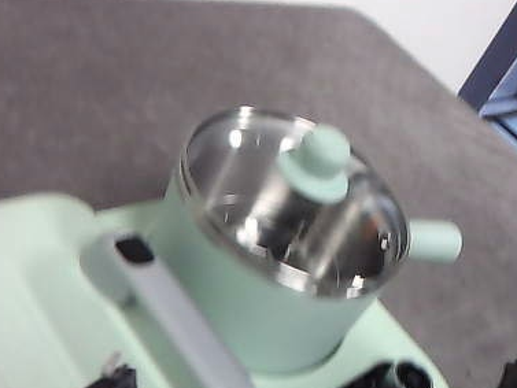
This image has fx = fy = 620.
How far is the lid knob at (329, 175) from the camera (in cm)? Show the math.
Real span ≈ 4.2 cm
Edge pixels: (301, 141), (345, 194)
Span in the image = √((345 − 301)² + (194 − 141)²) = 69 px
Depth = focal length × real span / span in the image = 620 × 4.2 / 69 = 37.7 cm
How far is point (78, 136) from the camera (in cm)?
56.6
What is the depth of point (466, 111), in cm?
101.9
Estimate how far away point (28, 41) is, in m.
0.63
